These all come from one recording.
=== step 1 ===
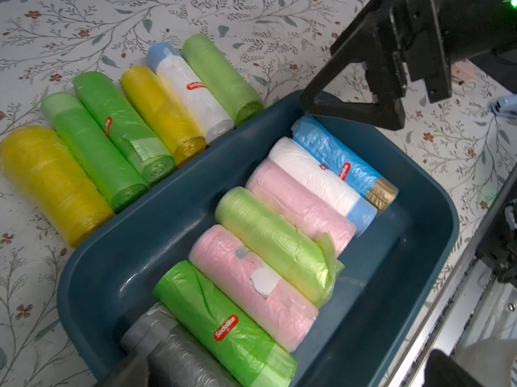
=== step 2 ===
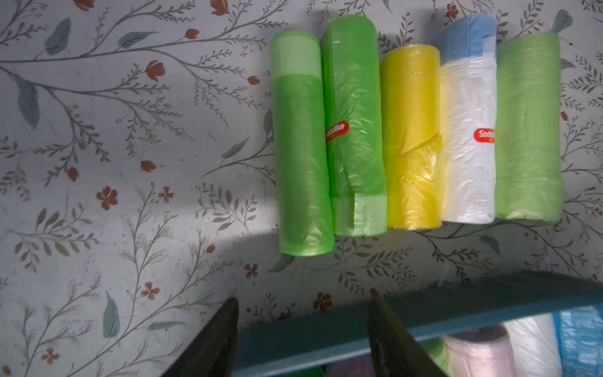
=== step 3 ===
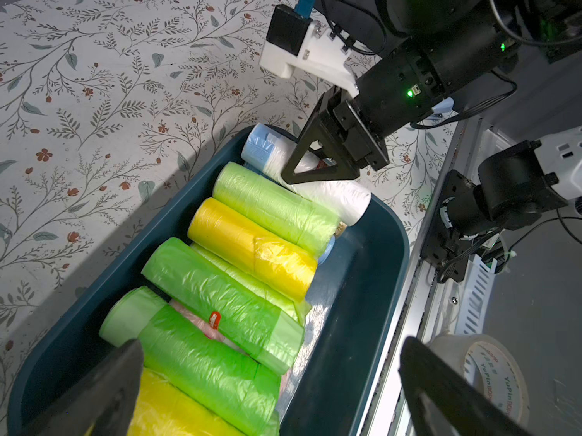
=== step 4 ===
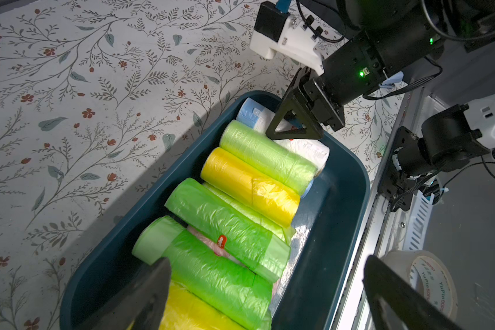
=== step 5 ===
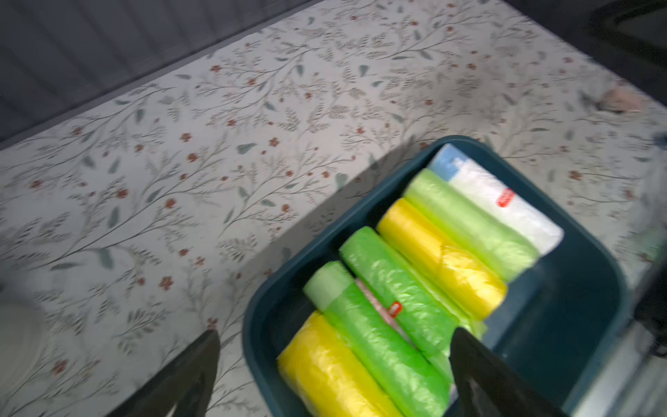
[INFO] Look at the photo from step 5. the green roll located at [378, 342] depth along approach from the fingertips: 0.068 m
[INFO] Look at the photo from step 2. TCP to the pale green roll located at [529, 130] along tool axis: 0.095 m
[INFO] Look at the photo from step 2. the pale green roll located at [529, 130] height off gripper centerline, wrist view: 0.053 m up
